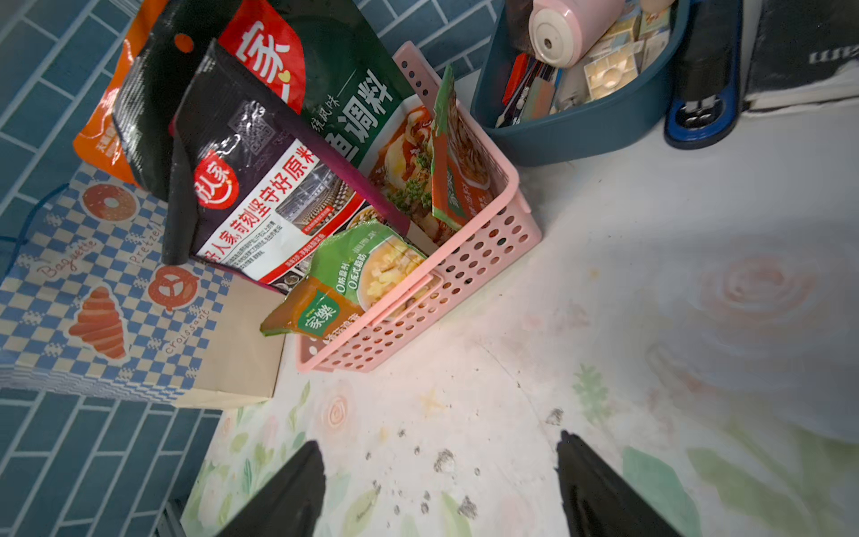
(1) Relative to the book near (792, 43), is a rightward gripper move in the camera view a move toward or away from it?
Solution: Toward
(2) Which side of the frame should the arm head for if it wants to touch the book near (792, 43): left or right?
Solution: Right
